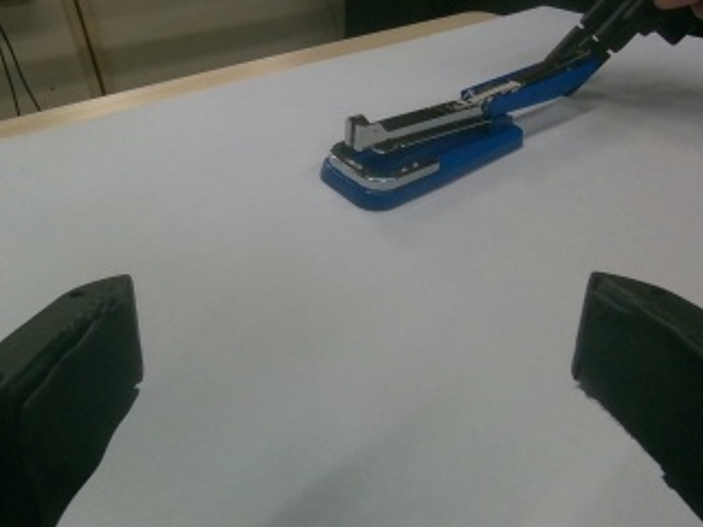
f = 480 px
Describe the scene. A blue stapler with worn metal parts sits near the far side of a white tabletop, with something dark touching its raised back end. Two dark gripper fingers reach in from the left and right edges. A pale wooden edge borders the far side of the table.
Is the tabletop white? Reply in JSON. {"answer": "yes"}
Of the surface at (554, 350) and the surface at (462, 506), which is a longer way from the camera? The surface at (554, 350)
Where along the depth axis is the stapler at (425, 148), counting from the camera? Roughly 28.3 cm
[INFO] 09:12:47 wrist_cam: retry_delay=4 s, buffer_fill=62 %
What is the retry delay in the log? The retry delay is 4 s.
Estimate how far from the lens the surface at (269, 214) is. Roughly 25.9 cm
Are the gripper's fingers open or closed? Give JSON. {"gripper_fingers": "open"}
